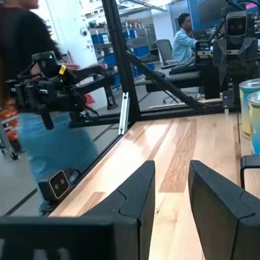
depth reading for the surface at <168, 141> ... 61.7 centimetres
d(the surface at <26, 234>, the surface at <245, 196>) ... 6.0 centimetres
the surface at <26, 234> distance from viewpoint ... 3.6 centimetres
